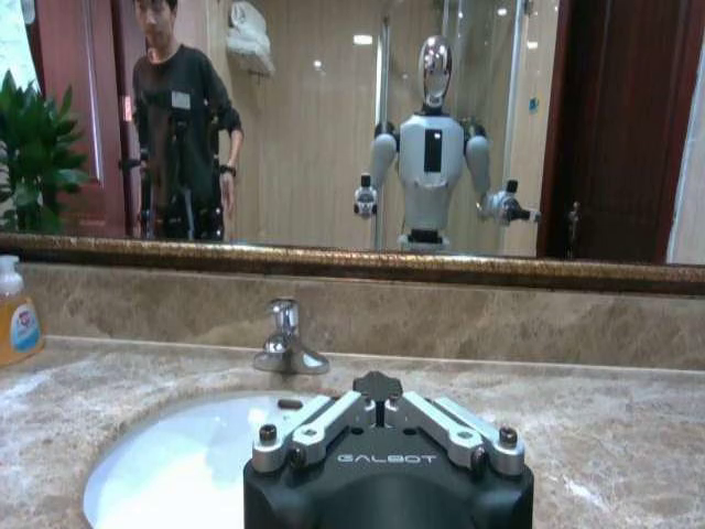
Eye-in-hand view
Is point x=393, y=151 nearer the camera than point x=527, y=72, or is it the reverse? Checking point x=393, y=151 against point x=527, y=72, the one with less depth is point x=393, y=151.
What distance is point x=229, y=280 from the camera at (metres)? Relative to the camera, point x=229, y=280 sits at a depth of 0.8 m.
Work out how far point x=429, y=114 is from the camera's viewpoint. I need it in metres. From the lens, point x=429, y=114 is about 1.5 m away.
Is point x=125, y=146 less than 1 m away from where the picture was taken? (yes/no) no
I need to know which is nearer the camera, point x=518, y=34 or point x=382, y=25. Of point x=518, y=34 and point x=382, y=25, the camera is closer to point x=518, y=34.
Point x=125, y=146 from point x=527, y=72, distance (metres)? A string stretched from point x=125, y=146 to point x=527, y=72 would measure 2.3 m.
